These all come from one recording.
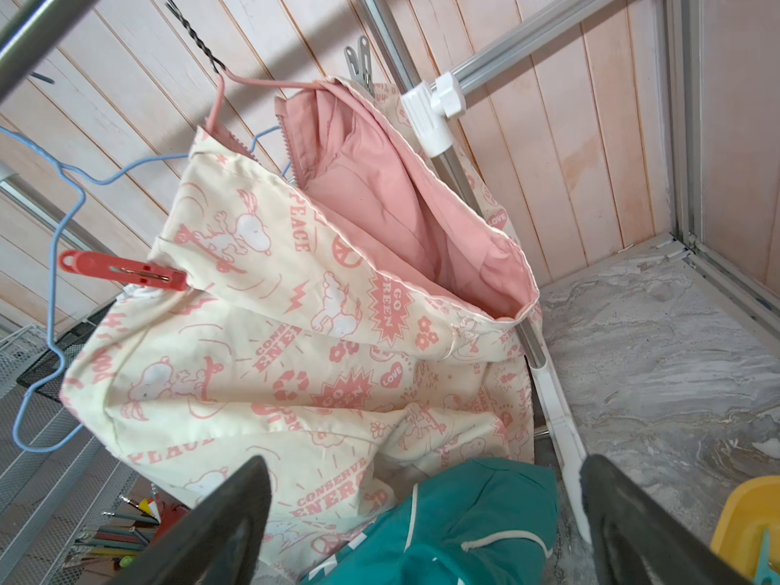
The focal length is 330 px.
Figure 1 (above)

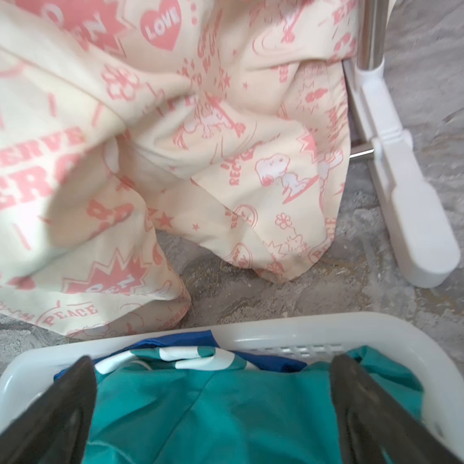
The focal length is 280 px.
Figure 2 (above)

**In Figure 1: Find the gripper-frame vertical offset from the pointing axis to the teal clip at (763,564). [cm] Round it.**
Just 23 cm down.

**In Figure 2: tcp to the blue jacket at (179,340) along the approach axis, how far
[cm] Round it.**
About 6 cm.

